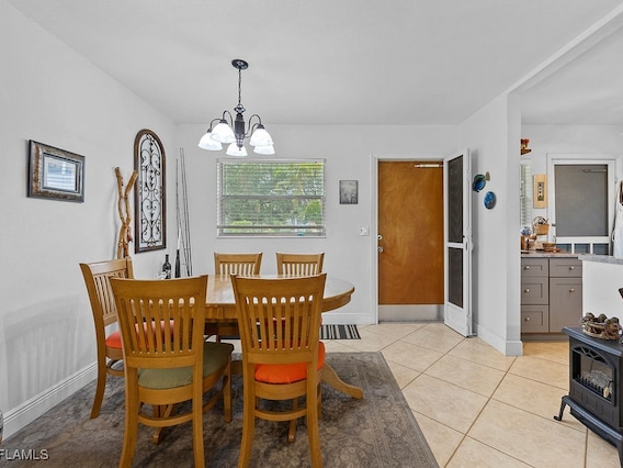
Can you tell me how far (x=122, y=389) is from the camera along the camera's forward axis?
2.46 m

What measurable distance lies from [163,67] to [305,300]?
2.30 m

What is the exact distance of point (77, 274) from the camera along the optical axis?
246cm

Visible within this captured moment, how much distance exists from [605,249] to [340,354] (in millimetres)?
3548

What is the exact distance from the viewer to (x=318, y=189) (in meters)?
4.03

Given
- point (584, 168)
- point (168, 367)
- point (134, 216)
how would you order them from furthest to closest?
1. point (584, 168)
2. point (134, 216)
3. point (168, 367)

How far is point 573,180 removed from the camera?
12.6 feet

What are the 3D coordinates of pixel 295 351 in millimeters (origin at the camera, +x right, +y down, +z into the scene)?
(-74, 563, 1560)

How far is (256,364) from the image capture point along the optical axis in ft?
5.30

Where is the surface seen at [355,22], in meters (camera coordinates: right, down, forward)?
(0.28, -1.31, 2.00)

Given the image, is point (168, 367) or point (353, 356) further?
point (353, 356)

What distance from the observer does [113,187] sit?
2.90 m

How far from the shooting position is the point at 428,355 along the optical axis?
118 inches

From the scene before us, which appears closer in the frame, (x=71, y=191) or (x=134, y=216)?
(x=71, y=191)

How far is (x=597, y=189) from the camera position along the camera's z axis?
3.82 meters

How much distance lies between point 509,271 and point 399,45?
219 centimetres

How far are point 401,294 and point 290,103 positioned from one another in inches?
105

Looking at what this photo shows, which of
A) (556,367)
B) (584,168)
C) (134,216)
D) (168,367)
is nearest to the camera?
(168,367)

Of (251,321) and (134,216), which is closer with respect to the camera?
(251,321)

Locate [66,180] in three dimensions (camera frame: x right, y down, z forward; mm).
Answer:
(-1743, -378, 2373)

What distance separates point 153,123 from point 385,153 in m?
2.68

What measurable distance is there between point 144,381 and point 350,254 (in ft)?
9.13

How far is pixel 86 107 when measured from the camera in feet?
8.43
